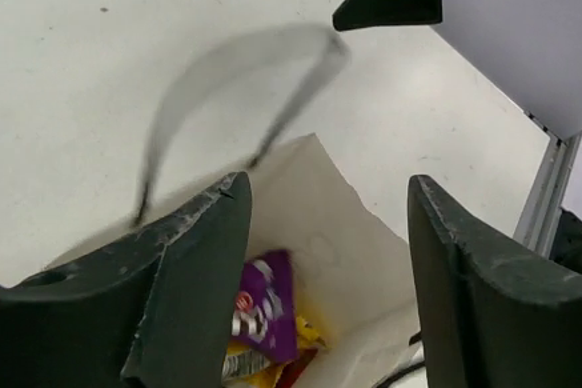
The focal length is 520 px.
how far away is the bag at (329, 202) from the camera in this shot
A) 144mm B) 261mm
B
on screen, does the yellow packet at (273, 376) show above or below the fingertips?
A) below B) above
A
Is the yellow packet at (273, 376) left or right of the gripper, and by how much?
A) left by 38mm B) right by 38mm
A
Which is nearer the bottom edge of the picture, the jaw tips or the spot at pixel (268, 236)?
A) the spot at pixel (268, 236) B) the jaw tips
A
